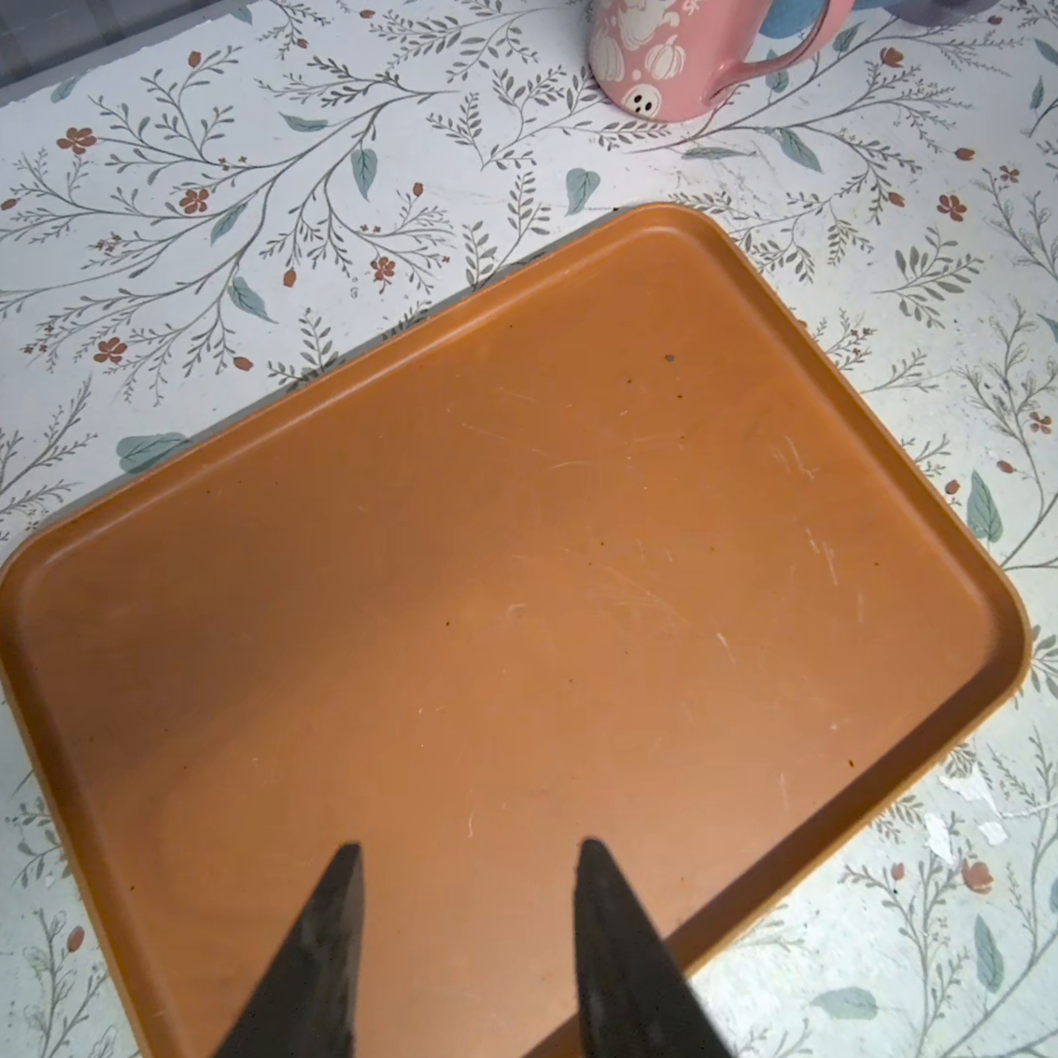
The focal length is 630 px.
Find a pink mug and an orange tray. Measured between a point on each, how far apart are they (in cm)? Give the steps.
Pink mug: pixel (682, 11), depth: about 30.0 cm
Orange tray: pixel (570, 579), depth: about 27.8 cm
Offset in the image plane: about 25.8 cm
Depth offset = 30.0 - 27.8 = 2.2 cm
Distance = sqrt(offset in the image plane^2 + depth offset^2) = sqrt(25.8^2 + 2.2^2) = 25.9 cm
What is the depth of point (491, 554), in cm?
28.0
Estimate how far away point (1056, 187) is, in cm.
35.8
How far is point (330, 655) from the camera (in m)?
0.265
